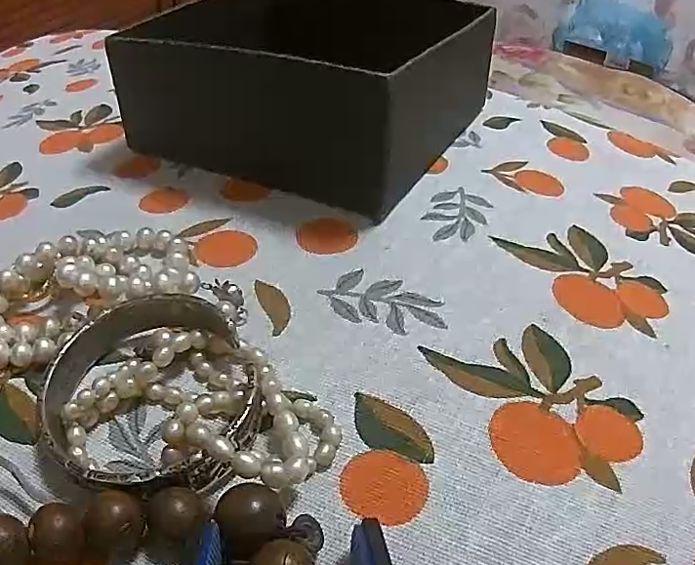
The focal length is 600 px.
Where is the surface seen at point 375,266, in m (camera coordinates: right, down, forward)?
(0.009, -0.005, 0.199)

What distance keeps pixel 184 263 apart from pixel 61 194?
0.285 feet

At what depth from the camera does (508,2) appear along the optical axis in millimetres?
1881

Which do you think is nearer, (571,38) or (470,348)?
(470,348)

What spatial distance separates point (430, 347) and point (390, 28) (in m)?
0.195

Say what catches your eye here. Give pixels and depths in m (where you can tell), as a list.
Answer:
- orange-print cloth (583, 339): 0.178 m
- brown wooden bead bracelet (114, 514)

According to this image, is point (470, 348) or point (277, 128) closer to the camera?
point (470, 348)

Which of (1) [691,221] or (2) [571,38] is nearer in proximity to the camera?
(1) [691,221]

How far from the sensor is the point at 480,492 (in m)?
0.136

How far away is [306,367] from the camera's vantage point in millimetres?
165

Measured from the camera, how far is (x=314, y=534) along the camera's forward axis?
124 mm

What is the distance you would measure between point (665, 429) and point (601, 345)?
0.112 ft

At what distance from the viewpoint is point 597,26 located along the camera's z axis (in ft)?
5.696

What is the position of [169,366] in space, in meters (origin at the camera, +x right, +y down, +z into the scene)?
(-0.049, 0.023, 0.160)

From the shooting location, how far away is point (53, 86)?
0.340 meters

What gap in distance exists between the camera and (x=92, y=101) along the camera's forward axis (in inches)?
12.32

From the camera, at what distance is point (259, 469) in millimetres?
130

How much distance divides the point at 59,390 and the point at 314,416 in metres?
0.069
